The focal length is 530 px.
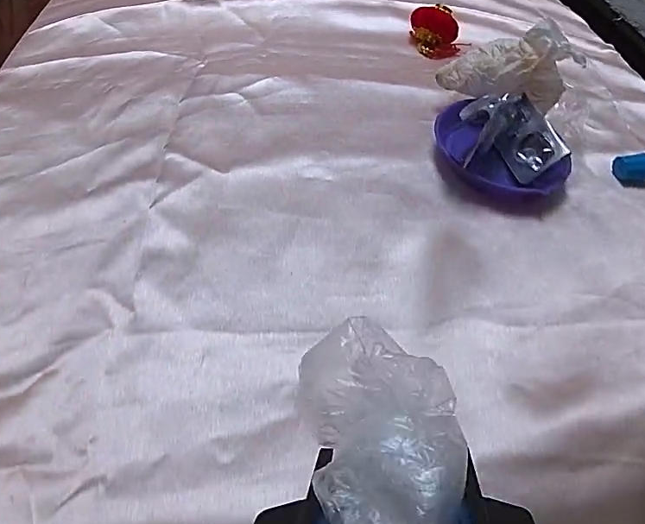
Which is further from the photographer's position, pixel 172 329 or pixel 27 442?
pixel 172 329

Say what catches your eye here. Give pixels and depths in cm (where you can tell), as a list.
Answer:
- whitish plastic bag (508, 65): 26.6 cm
- red ornament (434, 26): 35.4 cm
- crumpled clear plastic bag (387, 432)
- pink-clothed table (188, 224): 23.1 cm

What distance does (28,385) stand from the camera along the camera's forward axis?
0.17 m

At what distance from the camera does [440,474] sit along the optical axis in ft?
0.31

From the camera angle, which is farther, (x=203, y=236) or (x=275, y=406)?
(x=203, y=236)

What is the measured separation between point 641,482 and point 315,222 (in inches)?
6.91

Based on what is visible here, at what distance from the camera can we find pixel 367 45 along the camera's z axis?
35.9 cm

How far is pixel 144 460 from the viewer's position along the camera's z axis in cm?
16.0

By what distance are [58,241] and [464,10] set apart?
36.8 cm

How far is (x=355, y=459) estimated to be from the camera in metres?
0.10

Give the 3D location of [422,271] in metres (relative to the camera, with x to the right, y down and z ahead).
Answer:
(0.042, 0.004, 0.222)

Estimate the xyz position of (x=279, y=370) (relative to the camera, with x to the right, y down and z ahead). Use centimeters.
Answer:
(-1.6, 3.8, 18.7)

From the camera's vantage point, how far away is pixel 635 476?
0.16 meters

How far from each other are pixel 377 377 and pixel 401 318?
0.09m

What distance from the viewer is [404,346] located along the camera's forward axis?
0.20m

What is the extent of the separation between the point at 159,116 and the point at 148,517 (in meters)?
0.21

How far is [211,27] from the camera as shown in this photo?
36.1cm

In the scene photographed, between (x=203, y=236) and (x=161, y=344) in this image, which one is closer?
(x=161, y=344)
